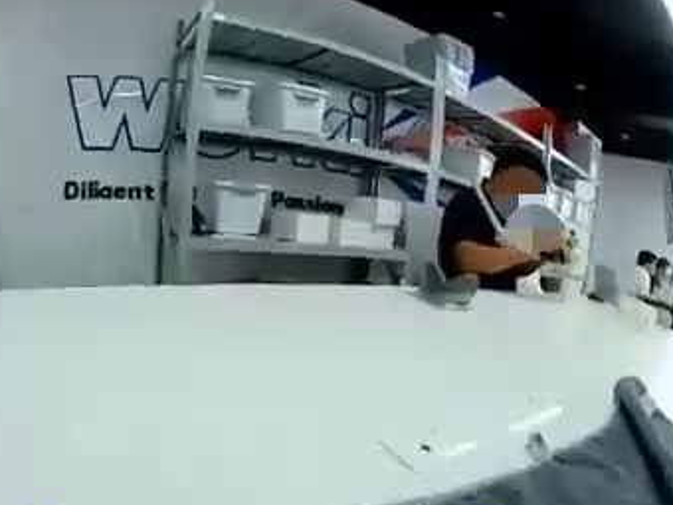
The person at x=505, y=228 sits 5 feet from the camera.
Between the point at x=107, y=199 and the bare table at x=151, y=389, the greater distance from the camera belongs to the point at x=107, y=199.
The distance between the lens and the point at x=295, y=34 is 6 feet.
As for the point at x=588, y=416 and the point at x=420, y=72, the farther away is the point at x=420, y=72.
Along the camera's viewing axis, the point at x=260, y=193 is 7 feet out.
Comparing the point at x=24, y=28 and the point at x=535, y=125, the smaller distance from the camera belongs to the point at x=24, y=28.
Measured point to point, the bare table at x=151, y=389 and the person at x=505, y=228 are 5 feet apart.
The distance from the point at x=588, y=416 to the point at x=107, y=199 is 8 feet.
